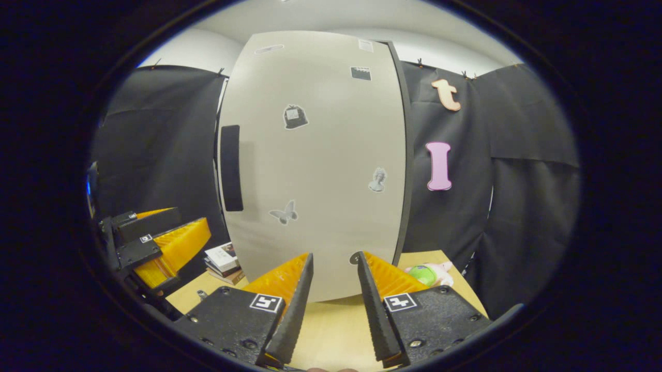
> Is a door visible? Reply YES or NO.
YES
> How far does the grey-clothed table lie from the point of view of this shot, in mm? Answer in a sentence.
This photo doesn't show any grey-clothed table.
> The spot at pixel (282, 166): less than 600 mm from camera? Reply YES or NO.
YES
